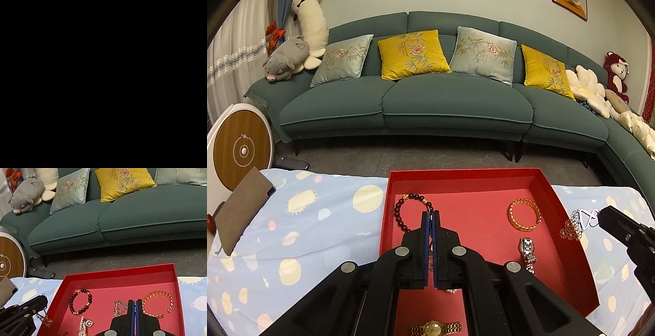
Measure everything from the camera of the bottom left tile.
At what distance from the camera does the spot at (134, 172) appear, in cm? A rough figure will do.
Maybe 102 centimetres.

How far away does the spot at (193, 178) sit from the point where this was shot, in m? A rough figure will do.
About 0.83 metres.

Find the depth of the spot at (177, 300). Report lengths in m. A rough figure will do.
Roughly 0.23 metres.

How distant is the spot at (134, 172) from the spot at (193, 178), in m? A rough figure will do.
Roughly 0.43 metres.

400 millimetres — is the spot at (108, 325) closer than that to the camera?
Yes.

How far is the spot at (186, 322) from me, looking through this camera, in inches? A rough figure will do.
I'd estimate 8 inches.

